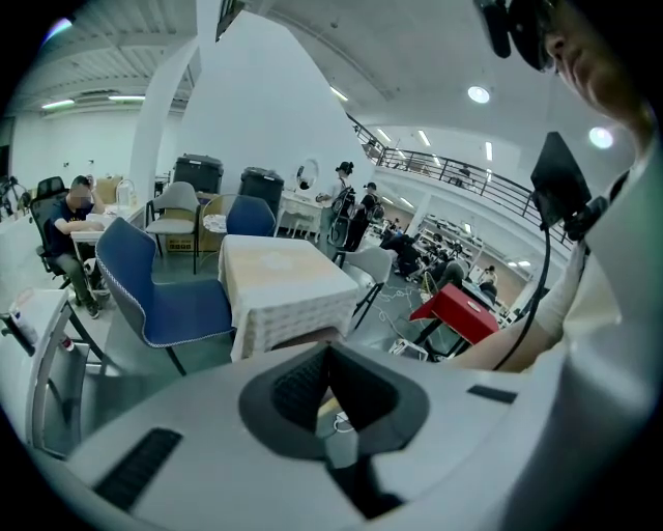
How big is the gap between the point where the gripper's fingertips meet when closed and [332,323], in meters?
0.864

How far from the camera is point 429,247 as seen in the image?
4.344 metres

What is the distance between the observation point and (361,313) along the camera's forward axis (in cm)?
176.7

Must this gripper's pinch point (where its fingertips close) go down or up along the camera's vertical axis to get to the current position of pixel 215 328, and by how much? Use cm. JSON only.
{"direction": "down", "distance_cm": 22.7}

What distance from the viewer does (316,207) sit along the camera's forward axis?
115.15 inches

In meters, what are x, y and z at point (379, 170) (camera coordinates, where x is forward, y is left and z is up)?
(5.138, -1.899, 3.546)

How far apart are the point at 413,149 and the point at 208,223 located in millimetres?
7733

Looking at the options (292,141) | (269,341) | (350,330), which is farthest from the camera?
(292,141)

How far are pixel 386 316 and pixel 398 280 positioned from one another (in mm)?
1608

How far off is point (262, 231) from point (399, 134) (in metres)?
7.416

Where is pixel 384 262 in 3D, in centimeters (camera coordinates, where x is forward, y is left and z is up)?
(135.9, -50.6, 2.5)

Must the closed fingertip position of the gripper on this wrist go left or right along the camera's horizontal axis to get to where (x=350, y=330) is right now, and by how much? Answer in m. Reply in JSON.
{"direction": "right", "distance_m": 0.211}

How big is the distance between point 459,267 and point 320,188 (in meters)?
3.233

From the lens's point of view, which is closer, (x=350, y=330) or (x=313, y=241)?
(x=350, y=330)

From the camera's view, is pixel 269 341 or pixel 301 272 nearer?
pixel 269 341

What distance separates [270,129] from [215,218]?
5.978 feet

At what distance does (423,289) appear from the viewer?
5.394 ft

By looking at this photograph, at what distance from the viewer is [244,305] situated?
487mm

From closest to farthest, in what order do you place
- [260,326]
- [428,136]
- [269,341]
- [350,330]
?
[260,326] < [269,341] < [350,330] < [428,136]

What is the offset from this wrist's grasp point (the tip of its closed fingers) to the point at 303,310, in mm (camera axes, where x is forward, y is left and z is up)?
(550, 119, -142)

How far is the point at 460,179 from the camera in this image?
3508 mm

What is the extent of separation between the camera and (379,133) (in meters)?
5.423

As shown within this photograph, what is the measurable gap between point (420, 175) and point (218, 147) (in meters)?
5.255

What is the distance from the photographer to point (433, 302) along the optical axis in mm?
1230

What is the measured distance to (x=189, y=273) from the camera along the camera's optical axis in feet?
4.099

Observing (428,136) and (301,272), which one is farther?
(428,136)

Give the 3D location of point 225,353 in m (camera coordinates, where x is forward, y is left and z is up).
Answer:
(0.859, 0.695, -0.590)
